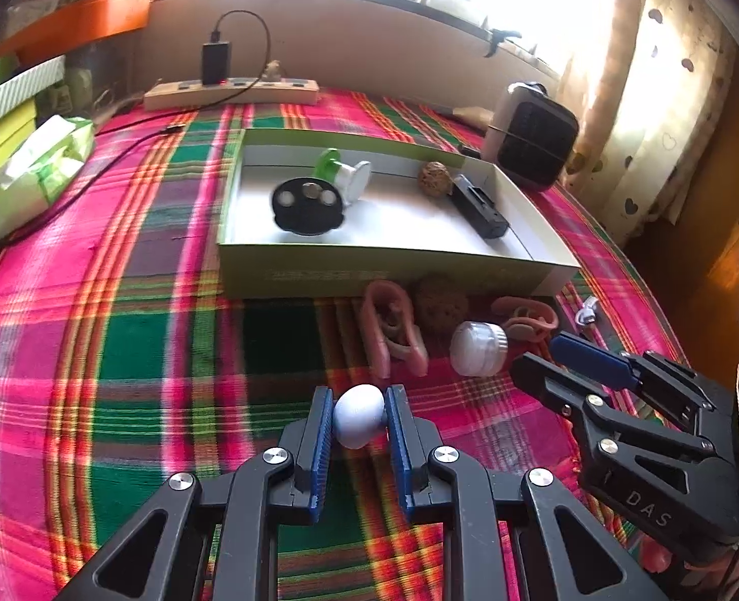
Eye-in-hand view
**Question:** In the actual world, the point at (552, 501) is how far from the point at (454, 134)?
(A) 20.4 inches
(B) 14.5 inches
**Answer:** (A) 20.4 inches

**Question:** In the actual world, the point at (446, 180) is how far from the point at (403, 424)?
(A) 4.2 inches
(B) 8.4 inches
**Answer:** (B) 8.4 inches

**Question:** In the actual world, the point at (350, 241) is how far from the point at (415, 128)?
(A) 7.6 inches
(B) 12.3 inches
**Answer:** (B) 12.3 inches

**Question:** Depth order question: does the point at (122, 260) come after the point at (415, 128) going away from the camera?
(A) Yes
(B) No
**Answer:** (B) No

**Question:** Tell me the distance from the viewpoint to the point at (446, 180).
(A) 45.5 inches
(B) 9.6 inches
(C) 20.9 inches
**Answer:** (B) 9.6 inches

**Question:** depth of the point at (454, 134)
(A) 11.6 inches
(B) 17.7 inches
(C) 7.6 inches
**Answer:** (B) 17.7 inches

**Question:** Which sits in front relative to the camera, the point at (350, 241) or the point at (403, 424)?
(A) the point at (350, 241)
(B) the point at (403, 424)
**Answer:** (B) the point at (403, 424)

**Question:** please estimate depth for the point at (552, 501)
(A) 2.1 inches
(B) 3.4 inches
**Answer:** (A) 2.1 inches

